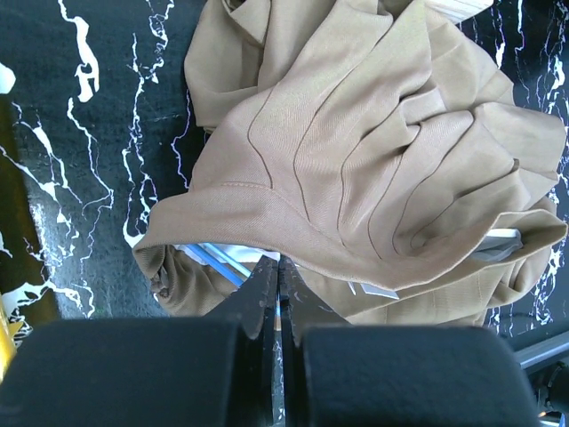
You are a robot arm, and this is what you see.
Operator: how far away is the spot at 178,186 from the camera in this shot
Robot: Maybe 10 inches.
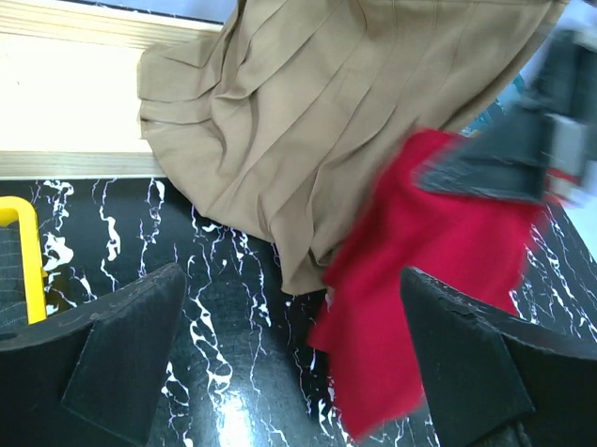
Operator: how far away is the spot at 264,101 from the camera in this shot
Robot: Maybe 17 inches.
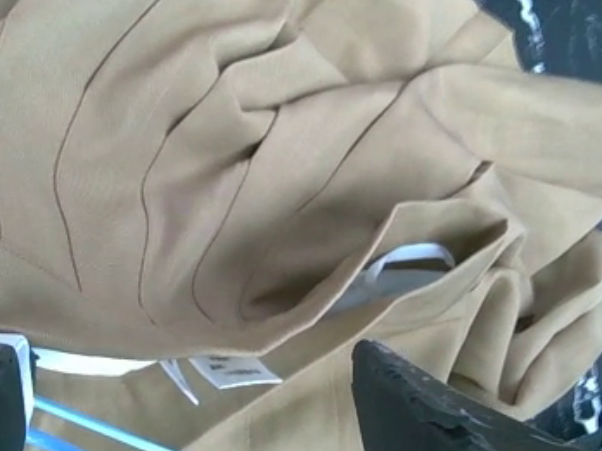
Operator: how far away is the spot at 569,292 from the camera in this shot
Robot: Maybe 16 inches.
